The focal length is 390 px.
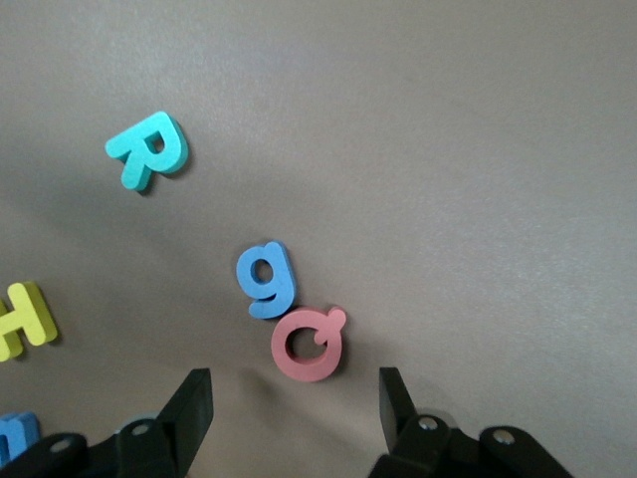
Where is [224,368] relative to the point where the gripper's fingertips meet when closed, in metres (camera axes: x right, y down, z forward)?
(-0.035, 0.002, 0.020)

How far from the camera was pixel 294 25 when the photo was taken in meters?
0.18

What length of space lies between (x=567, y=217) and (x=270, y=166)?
5.35 inches

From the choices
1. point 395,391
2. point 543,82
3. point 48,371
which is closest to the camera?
point 395,391

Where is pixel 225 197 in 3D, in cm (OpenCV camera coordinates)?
(-4.5, -2.0, 18.1)

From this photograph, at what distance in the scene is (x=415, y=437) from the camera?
0.10 metres

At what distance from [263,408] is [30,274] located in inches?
5.25

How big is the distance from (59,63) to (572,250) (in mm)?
257

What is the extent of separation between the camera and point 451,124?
0.566ft

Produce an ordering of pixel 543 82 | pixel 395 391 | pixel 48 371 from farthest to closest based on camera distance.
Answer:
pixel 48 371
pixel 543 82
pixel 395 391

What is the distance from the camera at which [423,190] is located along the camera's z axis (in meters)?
0.17

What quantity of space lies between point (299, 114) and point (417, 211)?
0.07 meters

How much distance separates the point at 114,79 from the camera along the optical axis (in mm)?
183

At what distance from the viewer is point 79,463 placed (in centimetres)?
10.0

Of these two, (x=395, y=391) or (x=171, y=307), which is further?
(x=171, y=307)

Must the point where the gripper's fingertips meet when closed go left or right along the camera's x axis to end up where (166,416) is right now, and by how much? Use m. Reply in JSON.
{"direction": "left", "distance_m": 0.037}

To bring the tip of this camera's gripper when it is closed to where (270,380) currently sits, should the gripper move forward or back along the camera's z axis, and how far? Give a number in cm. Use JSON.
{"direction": "forward", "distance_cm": 1.9}

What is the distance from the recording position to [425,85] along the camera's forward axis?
0.17m

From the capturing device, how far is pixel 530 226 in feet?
0.56

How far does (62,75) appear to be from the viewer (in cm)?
18.5

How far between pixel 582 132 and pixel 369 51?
10.1cm

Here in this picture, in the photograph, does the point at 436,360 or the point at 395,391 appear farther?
the point at 436,360

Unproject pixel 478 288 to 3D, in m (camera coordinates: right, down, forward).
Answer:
(0.071, 0.022, 0.174)

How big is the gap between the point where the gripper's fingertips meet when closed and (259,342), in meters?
0.03

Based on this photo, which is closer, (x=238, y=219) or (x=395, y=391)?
(x=395, y=391)

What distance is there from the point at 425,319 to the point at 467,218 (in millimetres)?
49

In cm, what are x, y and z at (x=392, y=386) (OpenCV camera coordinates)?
(2.5, 5.2, 13.5)
